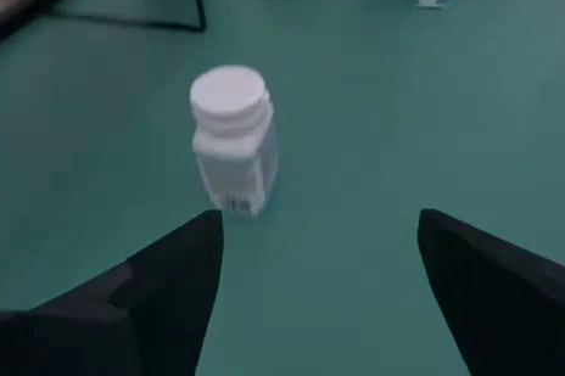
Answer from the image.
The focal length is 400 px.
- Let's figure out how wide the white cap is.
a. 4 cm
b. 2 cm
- a
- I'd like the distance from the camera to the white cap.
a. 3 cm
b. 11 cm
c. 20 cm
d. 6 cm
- c
